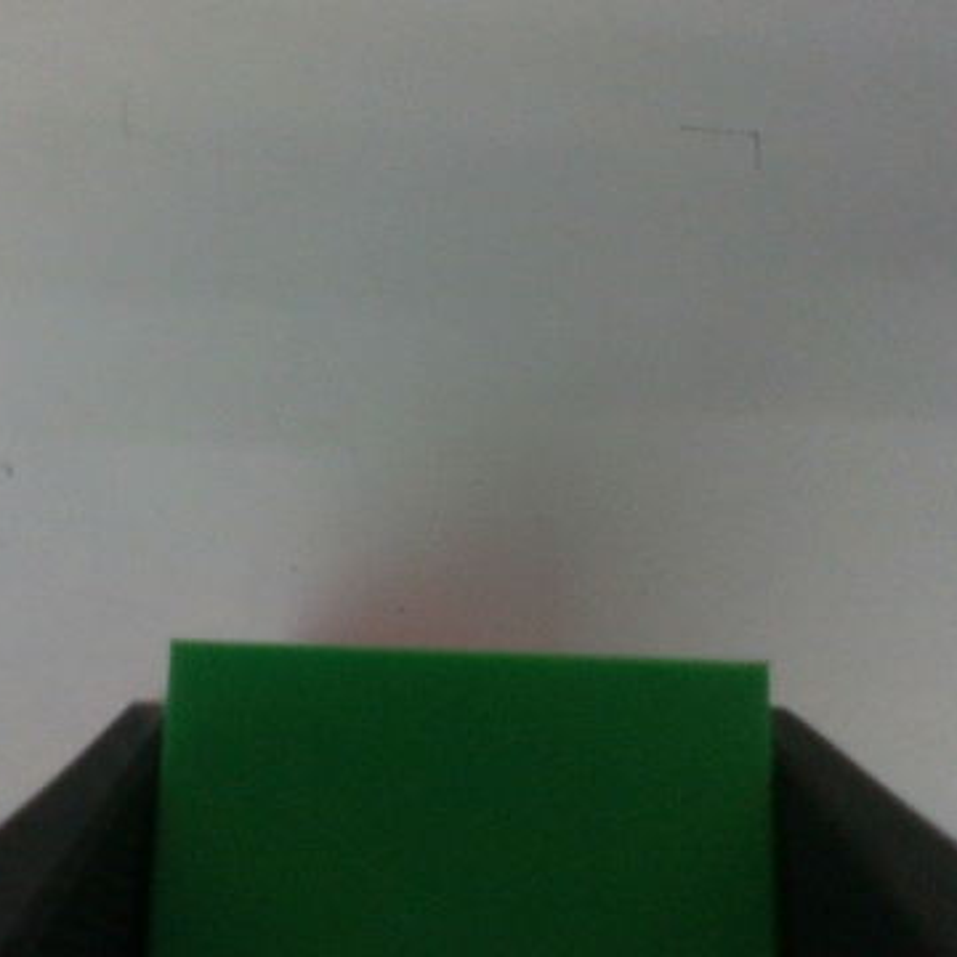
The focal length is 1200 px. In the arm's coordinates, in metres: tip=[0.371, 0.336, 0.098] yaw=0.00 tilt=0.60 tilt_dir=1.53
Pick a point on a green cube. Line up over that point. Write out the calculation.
Green cube: pixel (461, 796)
Where the gripper would land: (450, 796)
Error right in the picture ≈ -0.001 m
Error up in the picture ≈ 0.000 m
Picture right, in the arm's axes = (cos(yaw), sin(yaw)) = (cos(0.00), sin(0.00)) = (1.000, 0.000)
Picture up, in the arm's axes = (-sin(yaw), cos(yaw)) = (0.000, 1.000)
Move = error right · picture right + error up · picture up = -0.001 · (1.000, 0.000) + 0.000 · (0.000, 1.000) = (-0.001, 0.000) m
Goal = tip + move = (0.371, 0.336) + (-0.001, 0.000) = (0.370, 0.336) m
Distance to move = √((-0.001)² + 0.000²) = 0.001 m
Lined up before the move (within 0.02 m)? 0.001 < 0.02, so yes
